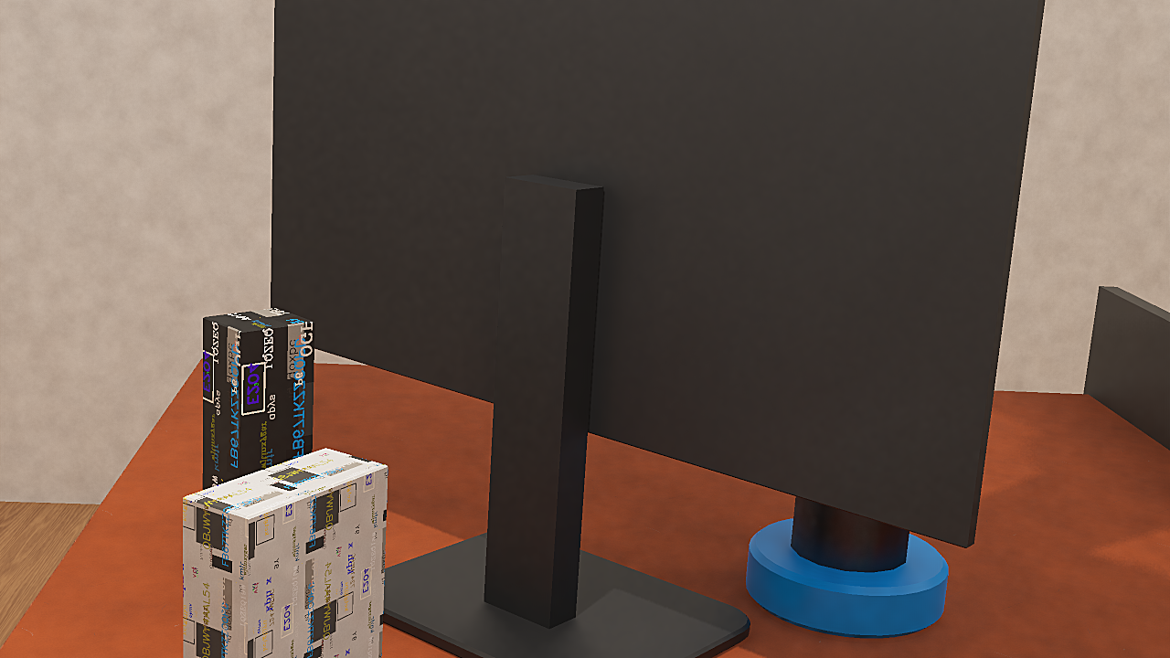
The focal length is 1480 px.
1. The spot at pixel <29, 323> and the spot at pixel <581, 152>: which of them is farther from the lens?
The spot at pixel <29, 323>.
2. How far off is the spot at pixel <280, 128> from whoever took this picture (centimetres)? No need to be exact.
About 104 cm.
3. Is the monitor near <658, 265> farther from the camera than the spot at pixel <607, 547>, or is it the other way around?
The spot at pixel <607, 547>.
